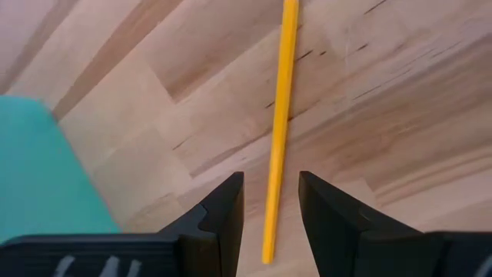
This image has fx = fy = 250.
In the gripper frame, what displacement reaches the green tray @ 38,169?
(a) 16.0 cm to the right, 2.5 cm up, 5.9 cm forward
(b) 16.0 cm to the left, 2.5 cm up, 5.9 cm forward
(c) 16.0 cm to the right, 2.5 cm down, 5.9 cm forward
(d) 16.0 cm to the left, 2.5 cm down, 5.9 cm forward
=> d
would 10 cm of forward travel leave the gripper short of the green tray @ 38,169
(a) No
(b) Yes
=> a
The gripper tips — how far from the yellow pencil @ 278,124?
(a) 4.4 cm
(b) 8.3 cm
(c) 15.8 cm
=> a
